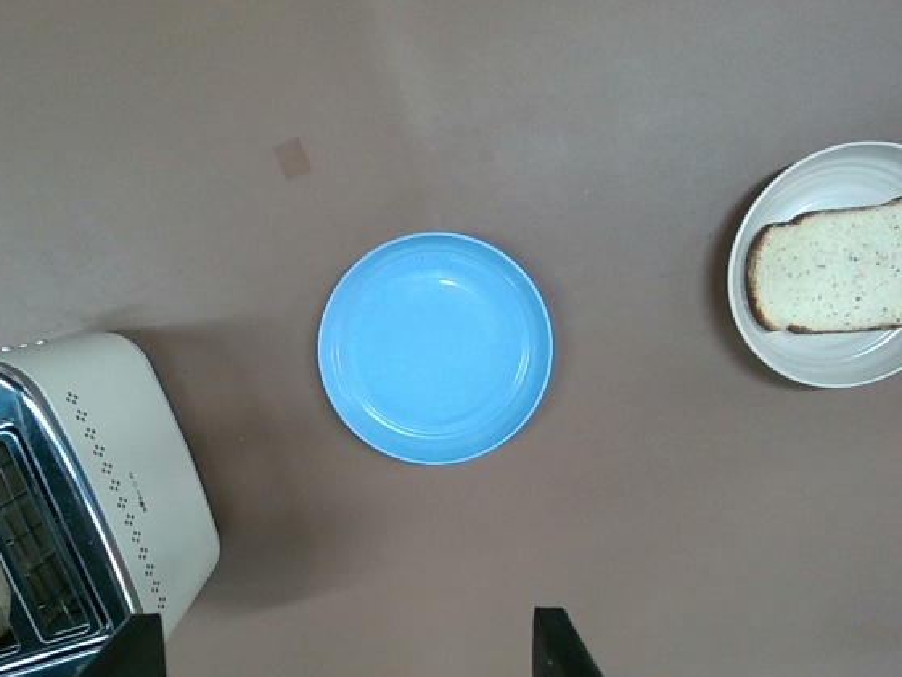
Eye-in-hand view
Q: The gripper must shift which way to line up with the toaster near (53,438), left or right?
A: Left.
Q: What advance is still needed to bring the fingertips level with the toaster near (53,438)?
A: Approx. 22.6 cm.
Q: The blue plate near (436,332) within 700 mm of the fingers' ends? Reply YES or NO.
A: YES.
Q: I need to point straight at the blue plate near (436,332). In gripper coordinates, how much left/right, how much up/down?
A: 4.8 cm right; 7.7 cm up.
